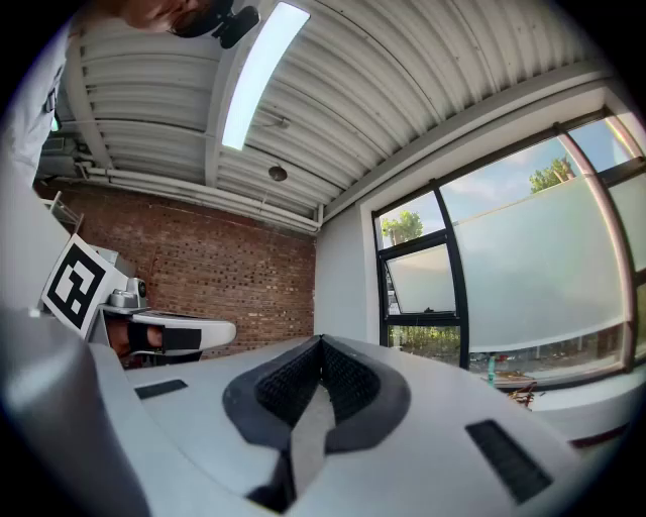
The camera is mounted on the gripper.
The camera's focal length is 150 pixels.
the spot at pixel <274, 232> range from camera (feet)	8.0
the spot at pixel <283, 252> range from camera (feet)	8.0
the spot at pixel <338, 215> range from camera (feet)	8.1
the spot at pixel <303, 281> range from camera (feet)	8.3
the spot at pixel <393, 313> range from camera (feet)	6.0
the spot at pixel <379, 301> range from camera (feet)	5.9
